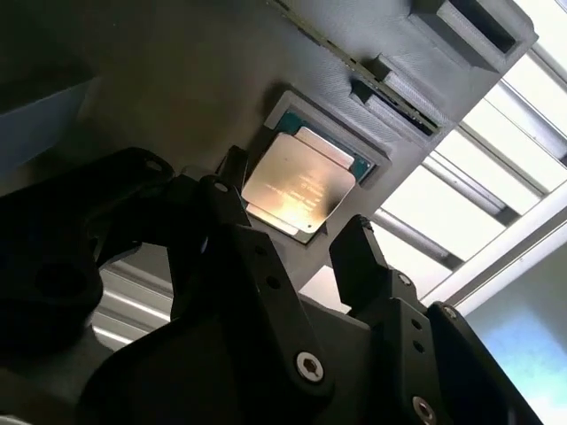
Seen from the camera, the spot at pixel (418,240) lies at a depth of 203 mm.
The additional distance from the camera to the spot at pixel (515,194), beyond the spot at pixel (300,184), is 30 mm.
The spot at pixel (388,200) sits 188 mm from the camera.
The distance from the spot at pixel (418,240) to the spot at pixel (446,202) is 28 mm.
